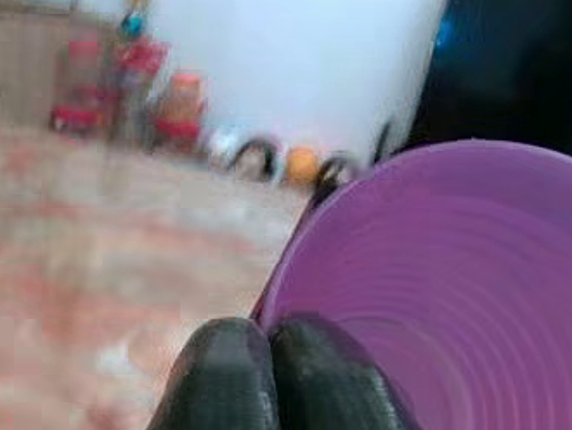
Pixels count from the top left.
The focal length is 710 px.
Calculate the distance from the small purple ribbed plastic cup at (520, 415) to the surface at (446, 328).
0.9 inches

The small purple ribbed plastic cup at (520, 415) vs the surface at (191, 264), which is nearer the lens?
the small purple ribbed plastic cup at (520, 415)

Give me the depth of the surface at (188, 252).
25.7 inches

The surface at (508, 316) is how far from the camera?
5.9 inches

More than 3 inches between the camera and the surface at (401, 349)?
yep

